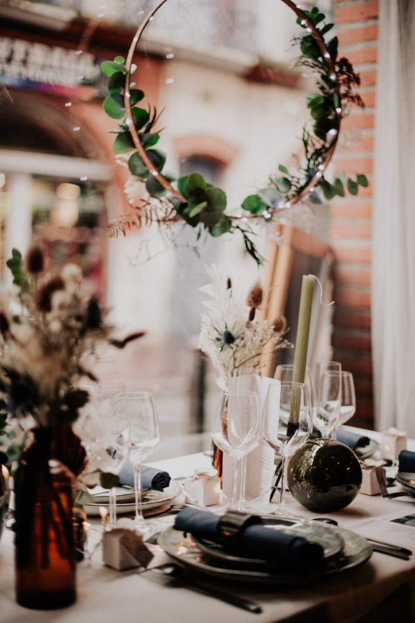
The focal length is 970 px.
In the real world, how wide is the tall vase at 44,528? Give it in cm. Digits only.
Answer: 6.7
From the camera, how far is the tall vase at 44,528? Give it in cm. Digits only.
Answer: 115.5
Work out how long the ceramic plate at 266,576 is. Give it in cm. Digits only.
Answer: 26.1
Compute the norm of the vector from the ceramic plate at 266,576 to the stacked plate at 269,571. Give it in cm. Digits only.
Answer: 2.2
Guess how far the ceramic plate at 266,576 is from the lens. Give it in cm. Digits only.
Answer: 117.4
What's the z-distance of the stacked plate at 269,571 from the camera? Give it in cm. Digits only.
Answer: 119.5
